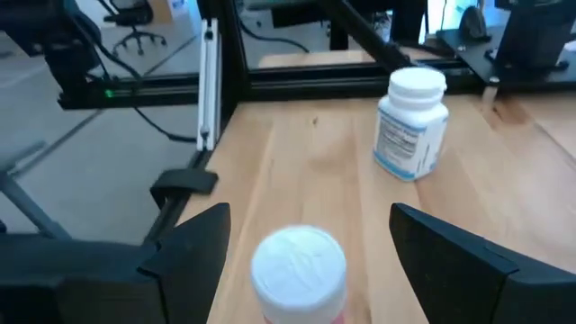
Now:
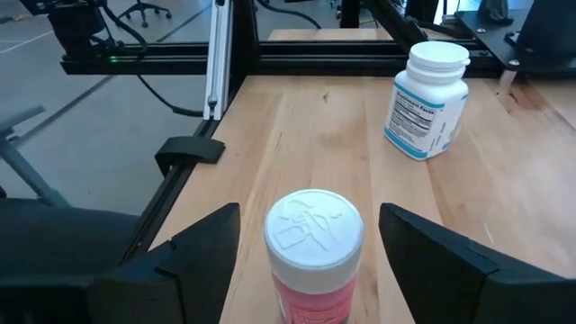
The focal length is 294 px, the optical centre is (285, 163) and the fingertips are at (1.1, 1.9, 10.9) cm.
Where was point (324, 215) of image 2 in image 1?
[308, 254]
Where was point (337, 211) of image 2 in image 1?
[320, 249]
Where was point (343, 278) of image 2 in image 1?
[328, 316]
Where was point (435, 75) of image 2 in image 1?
[415, 101]
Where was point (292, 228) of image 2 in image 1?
[277, 267]
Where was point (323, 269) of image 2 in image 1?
[308, 309]
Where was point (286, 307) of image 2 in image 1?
out of view
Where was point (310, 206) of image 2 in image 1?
[296, 244]
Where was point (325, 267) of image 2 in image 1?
[309, 308]
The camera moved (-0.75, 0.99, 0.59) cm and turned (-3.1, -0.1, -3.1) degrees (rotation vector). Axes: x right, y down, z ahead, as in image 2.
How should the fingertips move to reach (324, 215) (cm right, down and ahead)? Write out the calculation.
Same point in image 1: (308, 254)
Lens distortion: small
With the camera's turn undone = (308, 254) rotated by (3.1, 0.1, 3.1) degrees = (304, 238)
Parallax in y = 238 − 215 = 23 px
Pixels from centre = 238 − 163 = 75 px
Depth = (focal length × move down − pixels from centre × move ahead) / parallax = (294 × 0.99 − 75 × 0.59) / 23 = (291.06 − 44.25) / 23 = 246.81 / 23 = 10.7 cm
Right of the camera = (x − centre x) × depth / focal length = (324 − 285) × 10.7 / 294 = 1.4 cm
Down from the camera = (y − centre y) × depth / focal length = (215 − 163) × 10.7 / 294 = 1.9 cm
Offset = (right, down, depth) − fingertips = (1.4, 1.9, 10.7) − (1.1, 1.9, 10.9) = (0.3, 0.0, -0.2) cm
Between the fingers? yes
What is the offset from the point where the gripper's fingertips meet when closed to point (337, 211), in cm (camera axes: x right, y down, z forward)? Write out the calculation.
Same point in image 1: (320, 249)
Lens distortion: small
With the camera's turn undone = (320, 249) rotated by (3.1, 0.1, 3.1) degrees = (316, 234)
Parallax in y = 234 − 211 = 23 px
Pixels from centre = 234 − 163 = 71 px
Depth = (focal length × move down − pixels from centre × move ahead) / parallax = (294 × 0.99 − 71 × 0.59) / 23 = (291.06 − 41.89) / 23 = 249.17 / 23 = 10.8 cm
Right of the camera = (x − centre x) × depth / focal length = (337 − 285) × 10.8 / 294 = 1.9 cm
Down from the camera = (y − centre y) × depth / focal length = (211 − 163) × 10.8 / 294 = 1.8 cm
Offset = (right, down, depth) − fingertips = (1.9, 1.8, 10.8) − (1.1, 1.9, 10.9) = (0.8, -0.1, -0.1) cm
Between the fingers? yes
